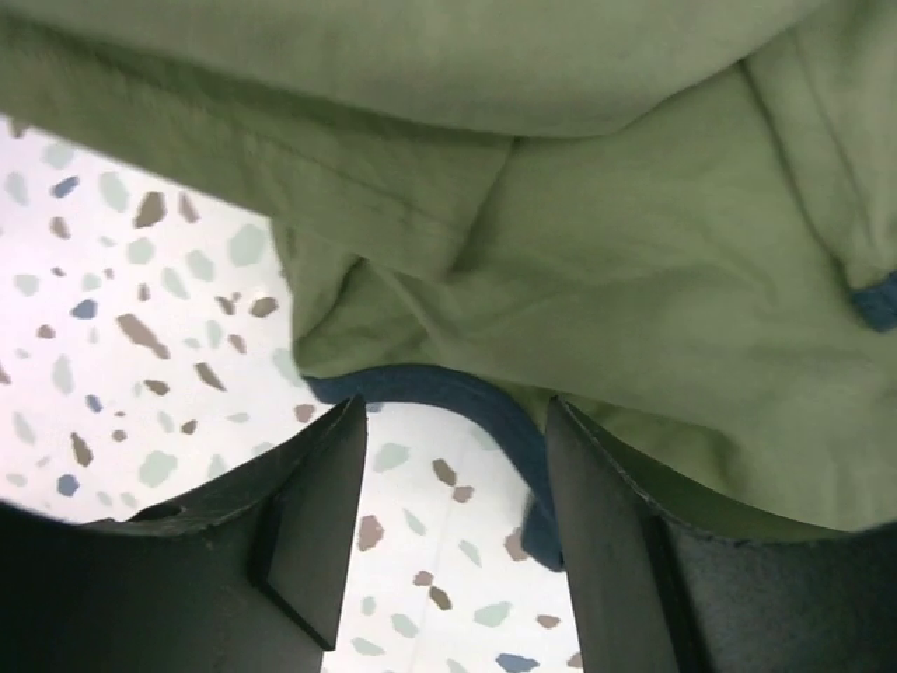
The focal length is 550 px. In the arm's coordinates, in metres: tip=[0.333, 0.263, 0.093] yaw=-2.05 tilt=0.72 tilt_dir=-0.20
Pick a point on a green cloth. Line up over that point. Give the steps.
Green cloth: at (621, 206)
Where the gripper would land: (490, 367)
Error right in the image ≈ 0.043 m
Error up in the image ≈ 0.057 m
Image right, in the arm's axes = (cos(yaw), sin(yaw)) = (cos(-2.05), sin(-2.05)) = (-0.461, -0.887)
Image up, in the arm's axes = (-sin(yaw), cos(yaw)) = (0.887, -0.461)
Move = error right × image right + error up × image up = 0.043 × (-0.461, -0.887) + 0.057 × (0.887, -0.461) = (0.031, -0.064) m
Goal = tip + move = (0.333, 0.263) + (0.031, -0.064) = (0.364, 0.199) m
Distance to move = √(0.031² + (-0.064)²) = 0.071 m
Lined up already (within 0.02 m)? 0.071 ≥ 0.02, so no
